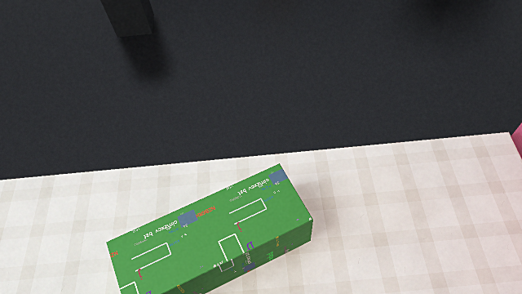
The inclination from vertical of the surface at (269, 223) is 90 degrees.
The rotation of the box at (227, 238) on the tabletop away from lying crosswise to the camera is 26 degrees.
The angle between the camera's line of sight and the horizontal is 57 degrees.
